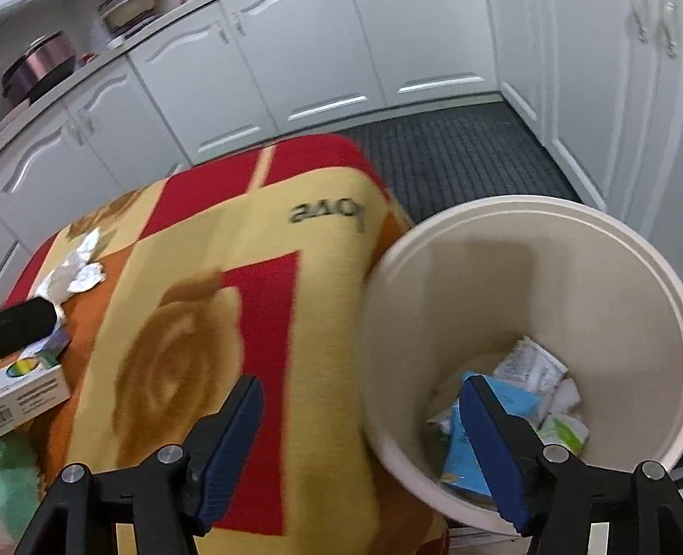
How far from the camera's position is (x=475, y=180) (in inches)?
38.73

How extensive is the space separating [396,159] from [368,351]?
1.05m

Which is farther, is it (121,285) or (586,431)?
(586,431)

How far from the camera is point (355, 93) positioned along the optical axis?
1279mm

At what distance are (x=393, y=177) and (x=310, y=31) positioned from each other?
2.095 ft

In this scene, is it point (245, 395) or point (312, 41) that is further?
point (312, 41)

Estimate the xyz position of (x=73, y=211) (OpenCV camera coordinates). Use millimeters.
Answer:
(-815, -209, 858)

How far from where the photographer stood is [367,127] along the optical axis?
1.36 m

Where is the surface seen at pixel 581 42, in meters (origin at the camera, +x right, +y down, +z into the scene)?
(0.484, -0.493, 0.495)

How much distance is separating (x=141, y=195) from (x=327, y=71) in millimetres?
1089

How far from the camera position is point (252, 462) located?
0.471 ft

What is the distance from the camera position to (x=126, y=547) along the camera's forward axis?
0.408ft

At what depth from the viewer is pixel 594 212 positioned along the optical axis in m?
0.25

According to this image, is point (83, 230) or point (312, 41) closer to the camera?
point (83, 230)

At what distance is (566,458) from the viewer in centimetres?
6.5

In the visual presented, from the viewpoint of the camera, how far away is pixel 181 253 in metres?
0.26

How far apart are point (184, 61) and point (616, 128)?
1429mm

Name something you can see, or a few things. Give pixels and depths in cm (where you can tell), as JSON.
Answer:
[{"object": "cream bin", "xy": [661, 285], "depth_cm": 19.7}, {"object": "green-and-white pack", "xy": [565, 428], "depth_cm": 32.1}, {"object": "teal cloth", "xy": [12, 483]}, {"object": "tissue", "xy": [73, 274], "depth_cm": 28.6}, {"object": "blue packet", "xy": [513, 402]}, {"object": "white wrapper", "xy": [533, 364], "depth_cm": 37.3}]
